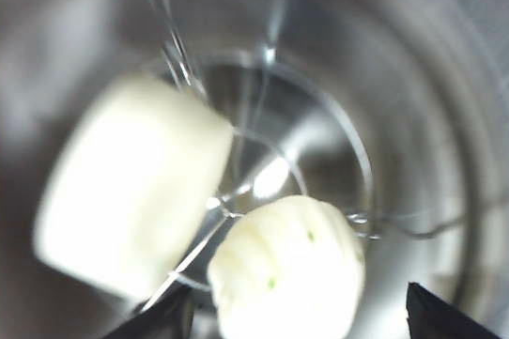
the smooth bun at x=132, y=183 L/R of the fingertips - left
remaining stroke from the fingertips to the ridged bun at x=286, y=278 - 7 mm
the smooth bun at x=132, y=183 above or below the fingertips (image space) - above
